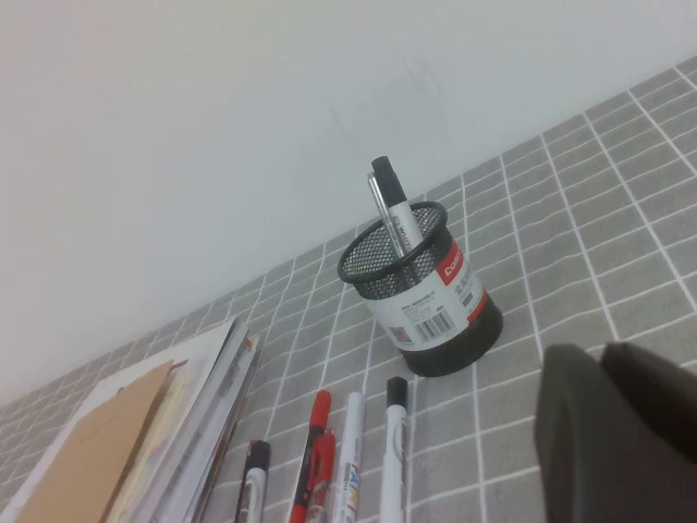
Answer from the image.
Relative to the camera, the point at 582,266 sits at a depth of 49 centimetres.
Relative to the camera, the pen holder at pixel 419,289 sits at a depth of 44 centimetres.
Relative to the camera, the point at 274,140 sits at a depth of 80 centimetres.
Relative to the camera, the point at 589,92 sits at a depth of 71 centimetres.
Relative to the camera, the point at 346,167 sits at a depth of 80 centimetres.
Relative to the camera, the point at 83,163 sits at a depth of 84 centimetres.
